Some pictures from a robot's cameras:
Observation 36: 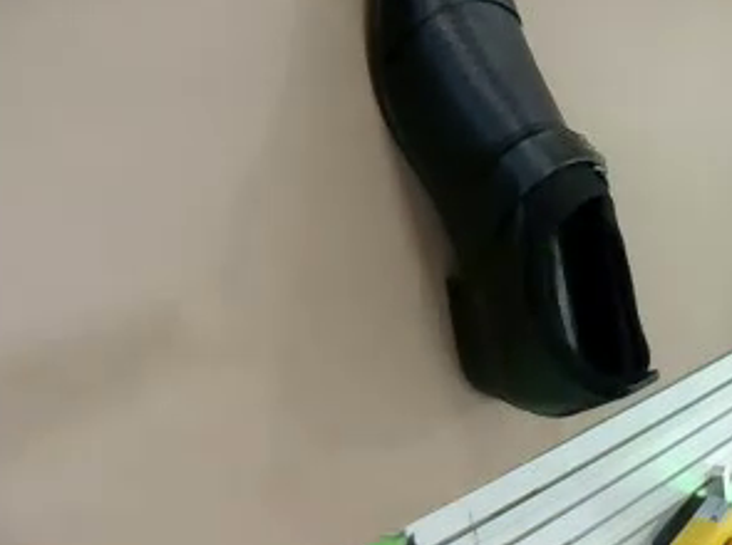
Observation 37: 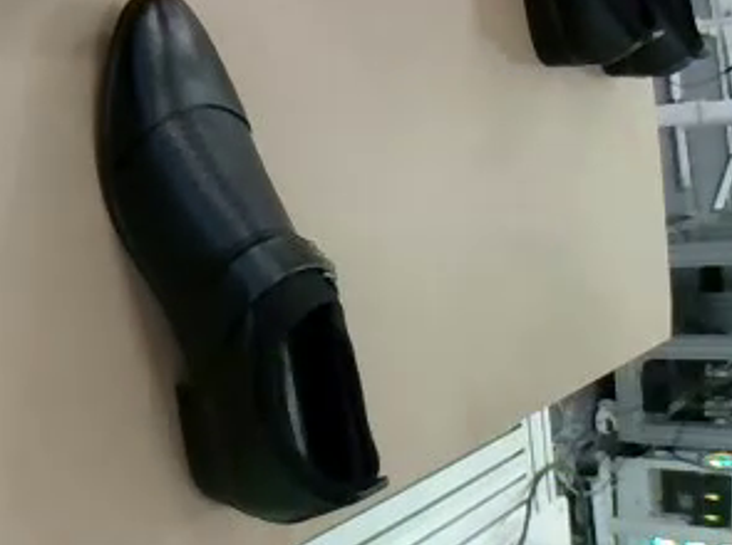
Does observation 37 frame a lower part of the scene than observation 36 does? No.
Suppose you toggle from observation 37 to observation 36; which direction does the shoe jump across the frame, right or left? Right.
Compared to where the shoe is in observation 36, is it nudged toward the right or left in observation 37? Left.
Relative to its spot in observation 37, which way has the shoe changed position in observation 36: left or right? Right.
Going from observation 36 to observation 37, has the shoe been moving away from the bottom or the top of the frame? The top.
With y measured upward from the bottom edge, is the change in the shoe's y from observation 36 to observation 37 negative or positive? Negative.
